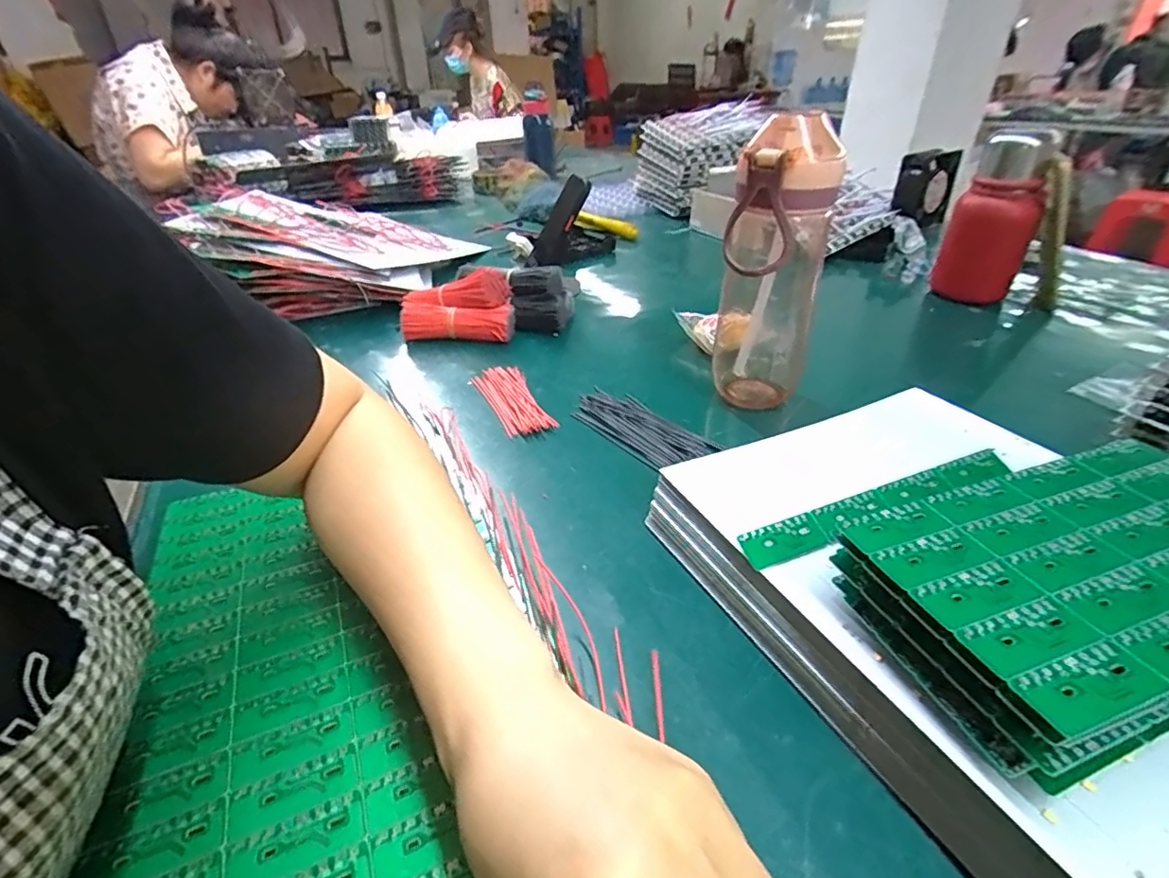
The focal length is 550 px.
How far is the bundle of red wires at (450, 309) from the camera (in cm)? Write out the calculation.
Edge pixels: (400, 310), (514, 310)
True span ≈ 12.6 cm
Span in the image = 514 - 400 = 114 px
Depth = focal length × true span / span in the image = 550 × 12.6 / 114 = 60.8 cm
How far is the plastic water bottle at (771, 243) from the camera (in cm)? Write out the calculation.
Edge pixels: (803, 111), (740, 409)
True span ≈ 23.7 cm
Span in the image = √((803 - 740)² + (409 - 111)²) = 305 px
Depth = focal length × true span / span in the image = 550 × 23.7 / 305 = 42.7 cm
